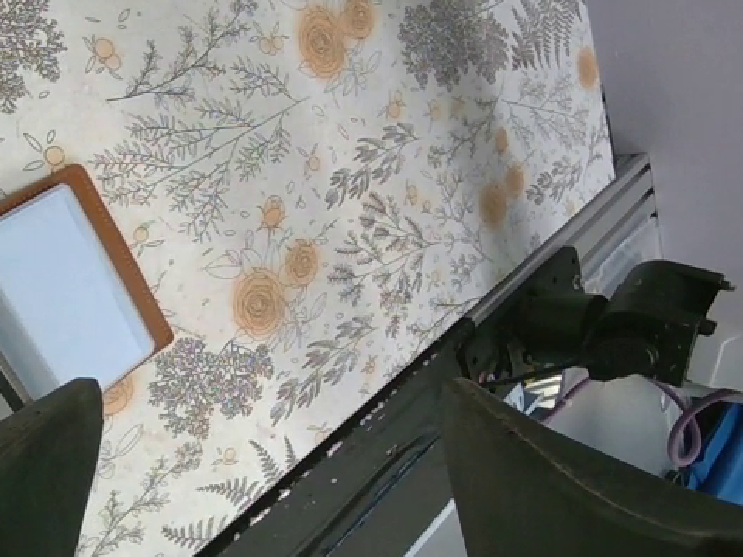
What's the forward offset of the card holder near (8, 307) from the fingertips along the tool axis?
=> 0.104m
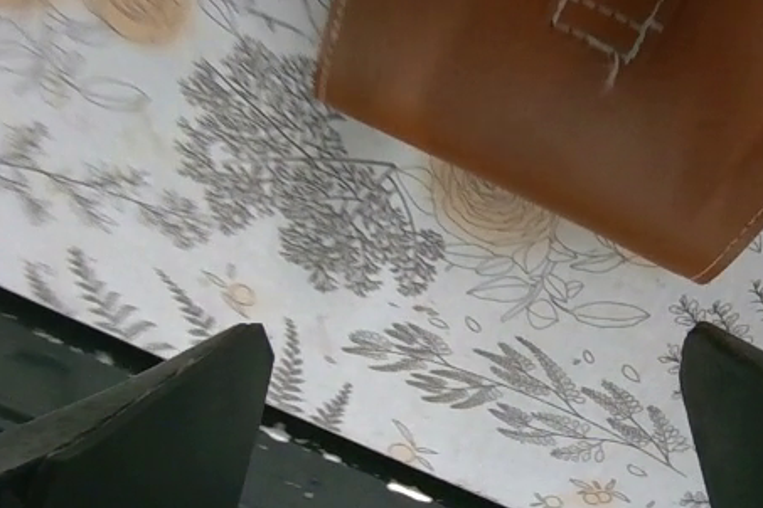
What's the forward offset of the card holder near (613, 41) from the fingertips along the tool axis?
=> 0.038m
